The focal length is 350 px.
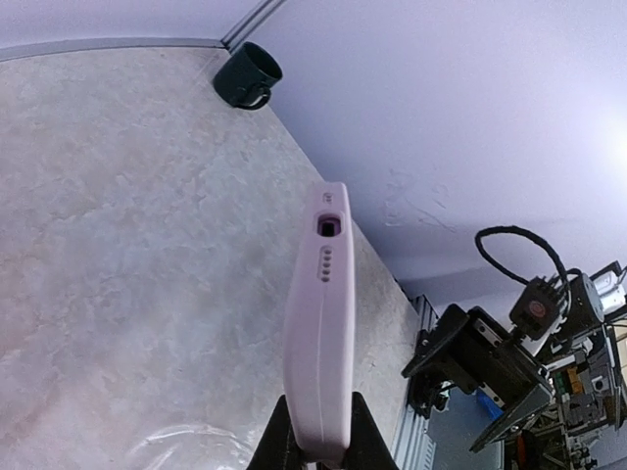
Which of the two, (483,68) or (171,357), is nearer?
(171,357)

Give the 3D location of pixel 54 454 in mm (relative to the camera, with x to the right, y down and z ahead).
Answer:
(-182, 154, 159)

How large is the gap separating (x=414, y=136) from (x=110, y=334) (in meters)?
0.616

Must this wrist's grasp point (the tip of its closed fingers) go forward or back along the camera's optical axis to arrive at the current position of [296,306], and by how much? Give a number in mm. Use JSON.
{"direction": "back", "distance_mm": 32}

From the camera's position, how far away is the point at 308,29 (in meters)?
0.626

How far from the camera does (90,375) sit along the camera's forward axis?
214mm

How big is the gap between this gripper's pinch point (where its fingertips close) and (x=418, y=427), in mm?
535

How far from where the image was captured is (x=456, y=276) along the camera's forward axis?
0.748 m

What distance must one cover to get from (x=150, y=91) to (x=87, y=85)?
96 mm

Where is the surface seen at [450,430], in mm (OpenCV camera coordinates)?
(277, 398, 595)

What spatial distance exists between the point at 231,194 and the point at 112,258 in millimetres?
199

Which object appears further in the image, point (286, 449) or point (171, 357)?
point (171, 357)

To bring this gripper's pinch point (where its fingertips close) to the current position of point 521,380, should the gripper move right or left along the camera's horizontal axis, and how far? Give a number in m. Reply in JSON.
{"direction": "right", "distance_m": 0.176}

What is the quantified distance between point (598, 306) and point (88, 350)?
18.90 inches

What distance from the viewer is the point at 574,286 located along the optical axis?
28.0cm

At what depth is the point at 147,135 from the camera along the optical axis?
1.216ft

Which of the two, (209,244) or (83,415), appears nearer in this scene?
(83,415)

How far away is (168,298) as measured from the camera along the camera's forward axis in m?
0.305

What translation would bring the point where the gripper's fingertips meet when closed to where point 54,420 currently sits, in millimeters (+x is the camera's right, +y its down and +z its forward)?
(-187, 81, 79)

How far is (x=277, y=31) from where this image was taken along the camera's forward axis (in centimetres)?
64.7

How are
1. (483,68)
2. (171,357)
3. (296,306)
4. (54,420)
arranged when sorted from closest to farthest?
(296,306) < (54,420) < (171,357) < (483,68)

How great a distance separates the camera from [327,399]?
60mm

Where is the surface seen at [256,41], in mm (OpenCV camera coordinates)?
(-128, -425, 672)

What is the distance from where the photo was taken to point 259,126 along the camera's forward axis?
0.576 metres

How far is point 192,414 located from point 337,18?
69.5cm

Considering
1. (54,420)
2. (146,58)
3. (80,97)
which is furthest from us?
(146,58)

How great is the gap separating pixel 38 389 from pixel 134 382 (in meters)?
0.083
